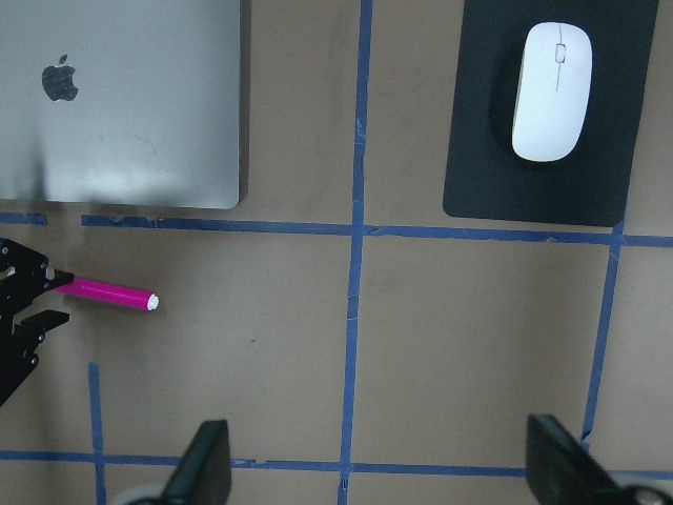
> what correction lines the end effector up with the large flat silver-grey metallic notebook? horizontal and vertical
Needs 18.7 centimetres left and 14.4 centimetres up to point at the large flat silver-grey metallic notebook.
> lateral/vertical alignment correction for the dark apple-shaped logo
Approximately 24.8 centimetres left and 17.4 centimetres up.
